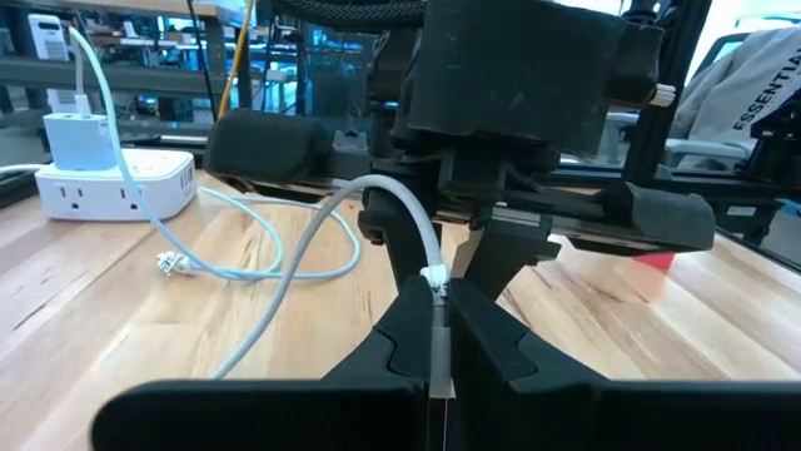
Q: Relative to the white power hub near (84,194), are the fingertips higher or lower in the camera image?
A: The fingertips are lower in the camera image.
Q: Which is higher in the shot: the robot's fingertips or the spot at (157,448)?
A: The robot's fingertips are higher in the shot.
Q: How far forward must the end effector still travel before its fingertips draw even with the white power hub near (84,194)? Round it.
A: 9 inches forward.
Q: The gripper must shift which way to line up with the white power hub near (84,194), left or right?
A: For the white power hub near (84,194), it's left.
